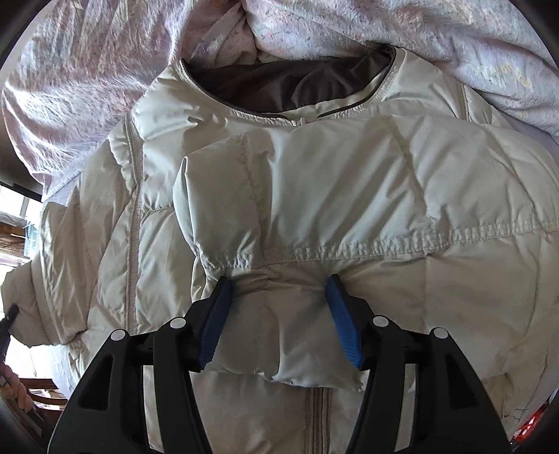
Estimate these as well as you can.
* **camera-nearest of the spot at 102,251 and the spot at 462,259:** the spot at 462,259
* **Distance (the spot at 184,258, the spot at 218,76):** 6.1 inches
* **the spot at 462,259–the spot at 102,251 distance:** 11.1 inches
* **sensor-to-spot at 184,258 distance:** 5.3 inches
* **depth at the spot at 401,192:** 4.0 inches
* **depth to the spot at 218,76:** 6.0 inches
* **measured distance the spot at 401,192 to the spot at 140,67:** 9.8 inches
* **camera range to the spot at 140,67:** 5.4 inches
